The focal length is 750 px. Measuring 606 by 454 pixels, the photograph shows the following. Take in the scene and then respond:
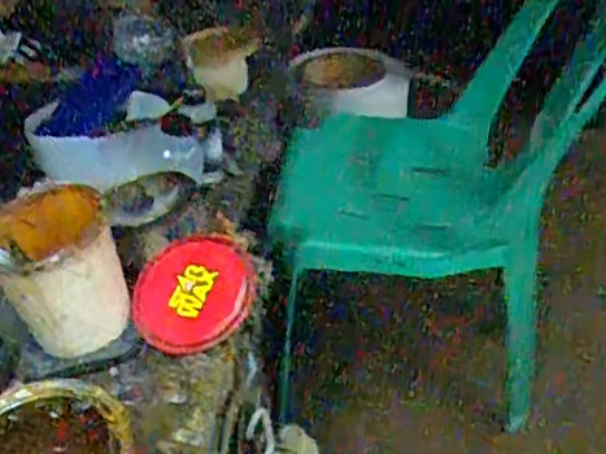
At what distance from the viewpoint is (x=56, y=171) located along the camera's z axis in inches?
30.62

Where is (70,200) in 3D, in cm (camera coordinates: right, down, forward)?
(-17.3, -2.0, 55.0)

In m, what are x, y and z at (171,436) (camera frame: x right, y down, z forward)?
(-0.087, 0.140, 0.495)

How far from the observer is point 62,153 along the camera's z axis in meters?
0.762

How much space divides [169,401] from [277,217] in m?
0.424

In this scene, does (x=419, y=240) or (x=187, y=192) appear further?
(x=419, y=240)

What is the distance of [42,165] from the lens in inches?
30.46

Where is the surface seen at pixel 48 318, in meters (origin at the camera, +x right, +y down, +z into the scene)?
(-0.180, 0.065, 0.524)

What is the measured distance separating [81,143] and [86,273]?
26.6 centimetres

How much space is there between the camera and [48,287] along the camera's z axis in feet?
1.659

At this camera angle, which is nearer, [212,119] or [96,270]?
[96,270]

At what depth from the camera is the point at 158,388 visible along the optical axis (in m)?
0.532

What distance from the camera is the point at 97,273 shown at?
0.527 metres

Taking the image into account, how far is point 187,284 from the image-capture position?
569mm

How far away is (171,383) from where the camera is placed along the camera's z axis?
534mm

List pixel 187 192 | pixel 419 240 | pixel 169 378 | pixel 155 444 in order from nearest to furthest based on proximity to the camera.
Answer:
pixel 155 444
pixel 169 378
pixel 187 192
pixel 419 240

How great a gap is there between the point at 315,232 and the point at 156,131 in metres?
0.275

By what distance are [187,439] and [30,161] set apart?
0.403m

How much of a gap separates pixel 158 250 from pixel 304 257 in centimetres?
39.4

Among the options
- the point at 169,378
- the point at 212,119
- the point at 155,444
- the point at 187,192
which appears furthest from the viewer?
the point at 212,119

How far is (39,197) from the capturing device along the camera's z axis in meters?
0.552

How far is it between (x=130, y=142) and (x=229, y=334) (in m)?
0.275
